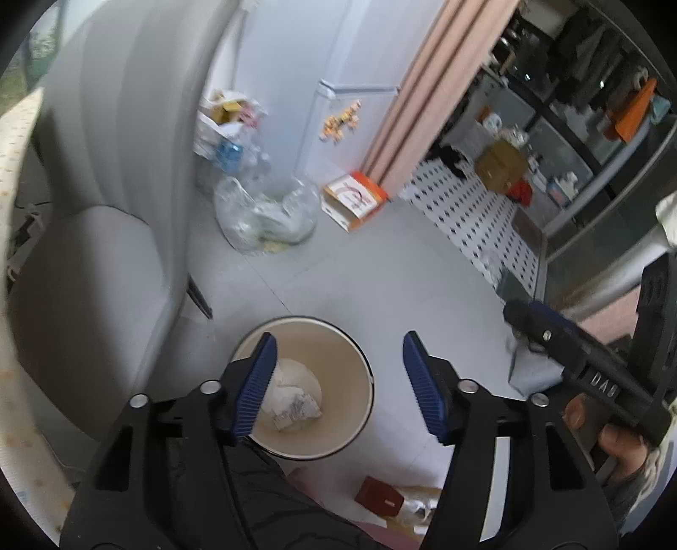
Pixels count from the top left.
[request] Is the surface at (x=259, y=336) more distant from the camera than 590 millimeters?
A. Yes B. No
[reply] B.
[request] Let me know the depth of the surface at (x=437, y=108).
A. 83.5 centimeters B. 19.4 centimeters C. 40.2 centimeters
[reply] A.
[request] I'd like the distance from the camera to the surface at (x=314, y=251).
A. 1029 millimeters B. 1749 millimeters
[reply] A.
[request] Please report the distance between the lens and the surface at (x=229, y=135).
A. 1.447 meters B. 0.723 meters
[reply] B.
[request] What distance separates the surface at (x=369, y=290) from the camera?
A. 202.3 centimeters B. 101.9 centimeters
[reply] B.
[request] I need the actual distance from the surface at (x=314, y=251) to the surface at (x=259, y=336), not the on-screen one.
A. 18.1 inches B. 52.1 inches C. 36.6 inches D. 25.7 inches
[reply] D.
